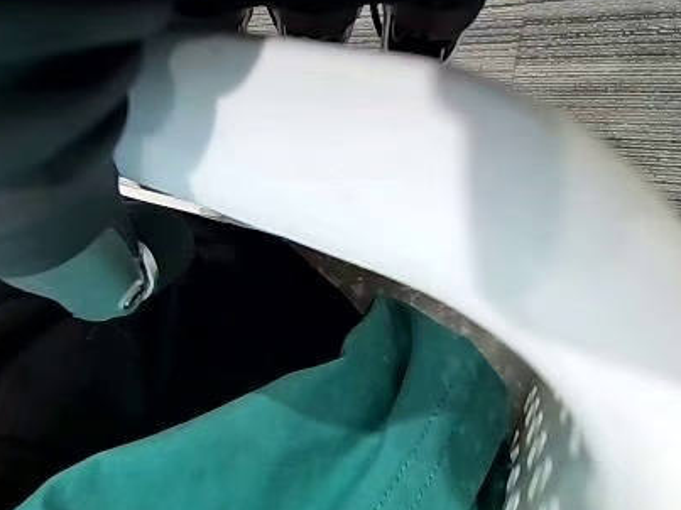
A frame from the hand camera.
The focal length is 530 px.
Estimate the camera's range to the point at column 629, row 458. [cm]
6.7 cm.

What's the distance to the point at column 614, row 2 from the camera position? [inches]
21.7 in.

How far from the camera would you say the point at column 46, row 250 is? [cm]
6.6 cm.

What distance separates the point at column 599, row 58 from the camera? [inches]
22.0 in.

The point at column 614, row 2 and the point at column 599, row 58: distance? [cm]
5.1 cm.

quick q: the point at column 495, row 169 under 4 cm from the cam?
No.

